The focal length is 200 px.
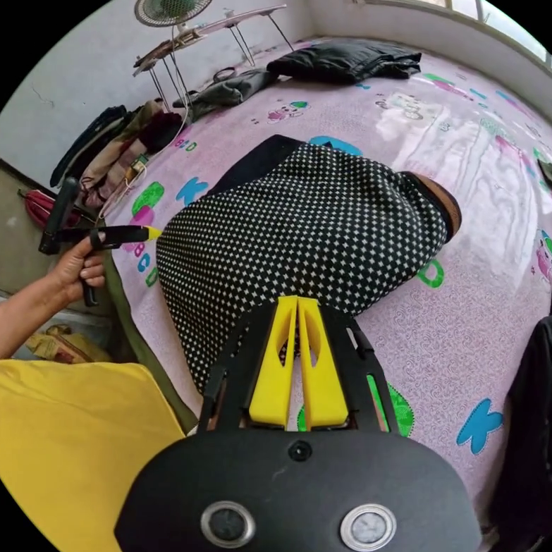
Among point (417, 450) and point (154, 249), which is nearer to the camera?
point (417, 450)

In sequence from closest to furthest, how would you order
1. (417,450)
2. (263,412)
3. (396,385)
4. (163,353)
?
(417,450)
(263,412)
(396,385)
(163,353)

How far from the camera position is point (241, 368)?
7.3 cm

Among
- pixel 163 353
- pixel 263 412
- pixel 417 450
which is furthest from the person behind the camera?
pixel 163 353

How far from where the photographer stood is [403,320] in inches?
9.06

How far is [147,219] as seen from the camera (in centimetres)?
49.7

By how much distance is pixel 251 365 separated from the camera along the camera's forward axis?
0.074 metres

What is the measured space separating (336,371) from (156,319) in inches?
15.67

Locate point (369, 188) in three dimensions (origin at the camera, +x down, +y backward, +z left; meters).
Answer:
(-0.114, -0.224, -0.115)

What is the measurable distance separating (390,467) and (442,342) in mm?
264

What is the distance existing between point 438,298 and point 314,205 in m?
0.218

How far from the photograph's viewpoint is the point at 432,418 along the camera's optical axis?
0.169 m

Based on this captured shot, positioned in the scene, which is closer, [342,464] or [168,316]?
[342,464]

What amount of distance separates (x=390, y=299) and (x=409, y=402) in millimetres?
145

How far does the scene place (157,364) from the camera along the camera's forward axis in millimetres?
330

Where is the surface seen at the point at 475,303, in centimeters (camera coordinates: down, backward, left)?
(3.2, -19.9, -29.5)

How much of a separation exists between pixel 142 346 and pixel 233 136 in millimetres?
592

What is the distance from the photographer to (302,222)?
23.3 centimetres

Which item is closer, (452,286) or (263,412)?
(263,412)

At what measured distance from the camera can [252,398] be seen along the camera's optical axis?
0.062 meters

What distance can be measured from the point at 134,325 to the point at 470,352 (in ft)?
2.075

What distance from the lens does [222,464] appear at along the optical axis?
0.120 ft

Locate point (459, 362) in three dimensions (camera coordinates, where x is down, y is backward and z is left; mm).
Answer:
(112, -182, -251)
